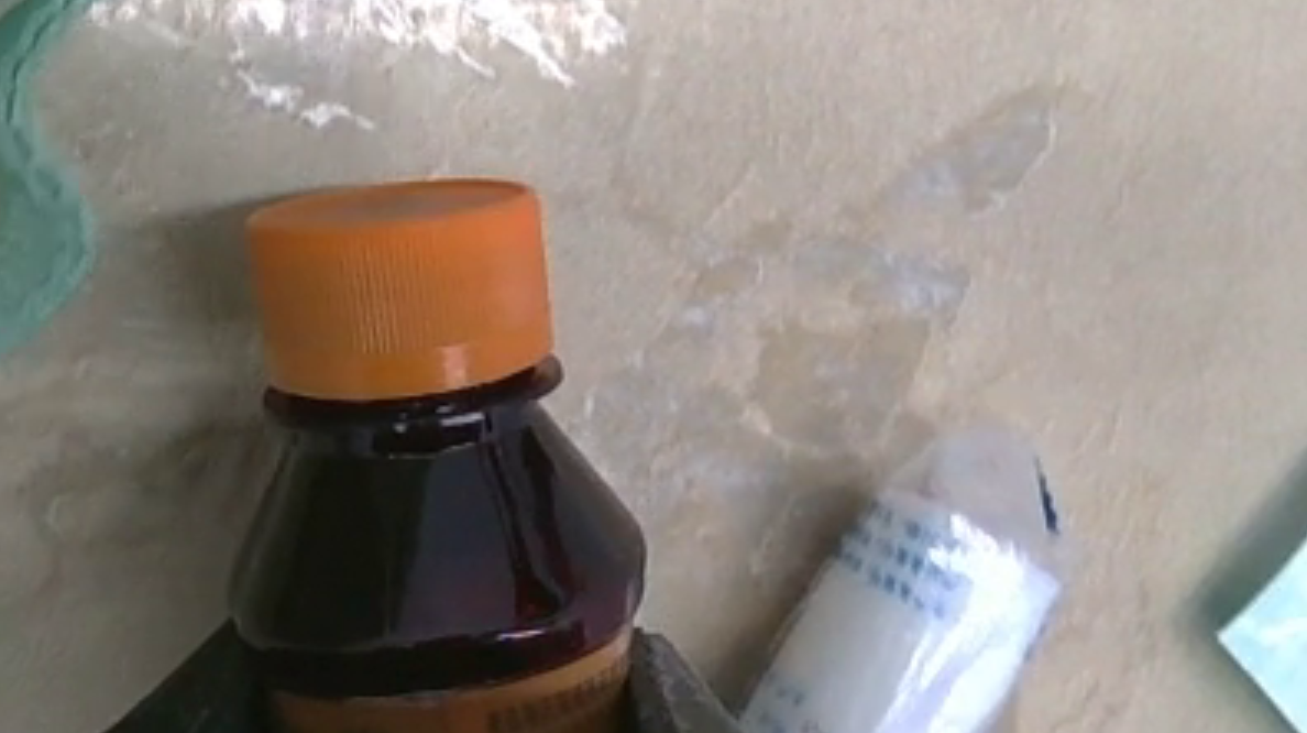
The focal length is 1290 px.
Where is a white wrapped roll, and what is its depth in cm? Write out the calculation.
Position in the image: (899, 632)
Opposite edges: (821, 565), (1018, 673)
Size in pixels = √((1018 − 821)² + (673 − 565)²) = 225 px
True size ≈ 2.9 cm
Depth = focal length × true size / size in pixels = 1290 × 2.9 / 225 = 16.6 cm
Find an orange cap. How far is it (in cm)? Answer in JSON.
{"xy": [404, 295], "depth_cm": 11.4}
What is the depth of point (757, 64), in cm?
16.7
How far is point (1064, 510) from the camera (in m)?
0.209
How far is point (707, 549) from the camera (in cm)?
18.2
